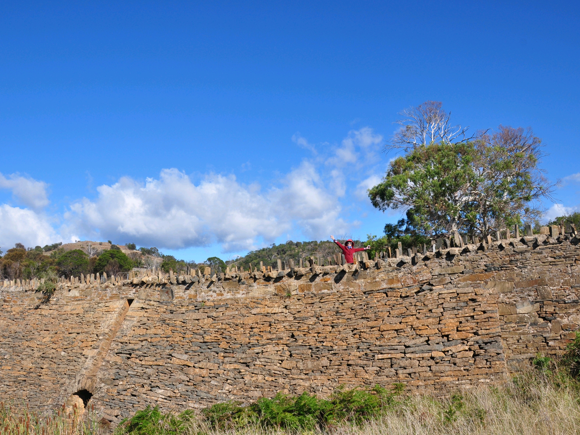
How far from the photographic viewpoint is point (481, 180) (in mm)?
18156

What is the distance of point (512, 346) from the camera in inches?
323

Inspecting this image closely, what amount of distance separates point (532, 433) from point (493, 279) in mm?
3619

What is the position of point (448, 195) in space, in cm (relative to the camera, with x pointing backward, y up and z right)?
(-1816, 101, 740)

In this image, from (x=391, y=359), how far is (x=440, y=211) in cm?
1137

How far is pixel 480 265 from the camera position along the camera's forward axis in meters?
8.73

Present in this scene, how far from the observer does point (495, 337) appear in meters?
8.21

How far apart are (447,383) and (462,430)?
216 cm

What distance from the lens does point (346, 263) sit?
9.87 meters

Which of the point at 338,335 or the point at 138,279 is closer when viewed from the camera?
the point at 338,335

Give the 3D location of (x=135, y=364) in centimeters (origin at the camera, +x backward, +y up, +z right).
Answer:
(-1171, -438, -460)

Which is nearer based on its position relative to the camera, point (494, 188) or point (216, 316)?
point (216, 316)

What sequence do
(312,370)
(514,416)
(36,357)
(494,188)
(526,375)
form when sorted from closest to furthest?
1. (514,416)
2. (526,375)
3. (312,370)
4. (36,357)
5. (494,188)

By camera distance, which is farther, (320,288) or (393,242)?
(393,242)

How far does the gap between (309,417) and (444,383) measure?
2.93m

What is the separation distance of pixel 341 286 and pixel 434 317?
2.31m

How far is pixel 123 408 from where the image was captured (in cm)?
1129

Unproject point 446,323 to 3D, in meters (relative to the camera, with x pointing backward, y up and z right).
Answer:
(-8.60, -2.34, 3.46)

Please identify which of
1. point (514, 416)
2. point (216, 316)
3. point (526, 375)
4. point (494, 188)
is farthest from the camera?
point (494, 188)

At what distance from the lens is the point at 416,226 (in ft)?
61.3

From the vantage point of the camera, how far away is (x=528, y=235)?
28.4ft

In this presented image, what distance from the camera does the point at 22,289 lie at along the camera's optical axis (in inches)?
626

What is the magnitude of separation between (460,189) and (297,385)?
12.6 metres
